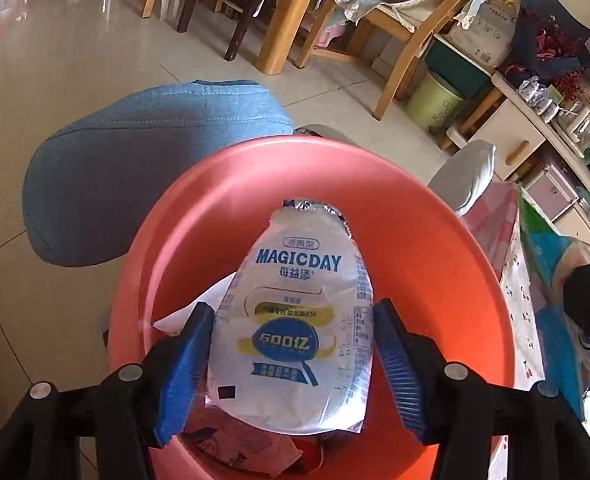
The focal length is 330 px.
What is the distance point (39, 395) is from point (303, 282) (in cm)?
9.2

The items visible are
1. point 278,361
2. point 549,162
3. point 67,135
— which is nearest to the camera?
point 278,361

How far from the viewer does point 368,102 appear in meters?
1.34

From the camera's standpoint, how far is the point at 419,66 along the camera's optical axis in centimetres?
131.2

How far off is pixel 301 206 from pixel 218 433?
0.556 ft

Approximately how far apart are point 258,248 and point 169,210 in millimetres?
42

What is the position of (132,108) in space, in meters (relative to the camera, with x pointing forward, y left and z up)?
(0.195, 0.112, 0.089)

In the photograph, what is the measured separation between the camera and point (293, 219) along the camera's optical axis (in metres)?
0.13

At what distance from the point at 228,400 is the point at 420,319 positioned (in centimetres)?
18.0

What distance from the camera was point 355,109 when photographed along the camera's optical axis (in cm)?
126.2

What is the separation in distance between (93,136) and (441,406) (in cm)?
23.1

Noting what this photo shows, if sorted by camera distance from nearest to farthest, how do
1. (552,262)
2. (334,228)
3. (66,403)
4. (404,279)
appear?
(66,403)
(334,228)
(404,279)
(552,262)

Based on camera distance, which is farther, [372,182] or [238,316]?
[372,182]

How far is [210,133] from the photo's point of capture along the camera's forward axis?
9.53 inches

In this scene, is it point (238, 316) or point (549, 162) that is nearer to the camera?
point (238, 316)

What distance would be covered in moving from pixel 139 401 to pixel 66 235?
0.605 feet

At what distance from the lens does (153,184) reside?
224 mm

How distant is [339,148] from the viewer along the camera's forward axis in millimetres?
197

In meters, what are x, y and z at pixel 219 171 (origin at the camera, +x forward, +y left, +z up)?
(0.159, 0.038, 0.034)

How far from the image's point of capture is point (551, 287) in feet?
0.97

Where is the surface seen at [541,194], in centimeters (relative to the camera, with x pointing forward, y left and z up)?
(110.1, -104.8, 17.8)

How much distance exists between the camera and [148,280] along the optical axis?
111 millimetres

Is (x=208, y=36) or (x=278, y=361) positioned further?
(x=208, y=36)
